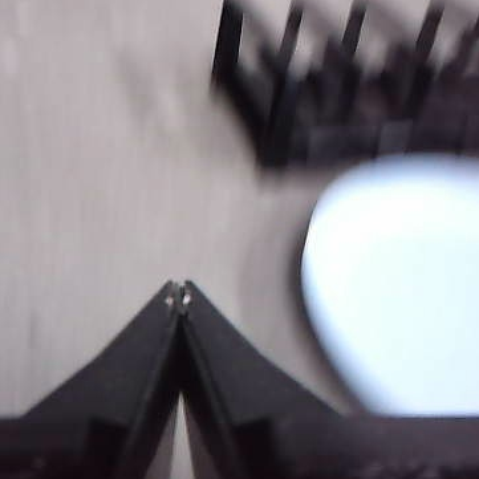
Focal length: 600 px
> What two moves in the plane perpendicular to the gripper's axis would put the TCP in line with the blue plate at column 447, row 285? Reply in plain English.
To line the gripper up with the blue plate at column 447, row 285 in its own frame, it should move 13.7 cm right and 8.6 cm down.
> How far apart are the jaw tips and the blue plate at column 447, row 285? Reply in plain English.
Measured at the fingertips, my distance to the blue plate at column 447, row 285 is 22.4 cm.
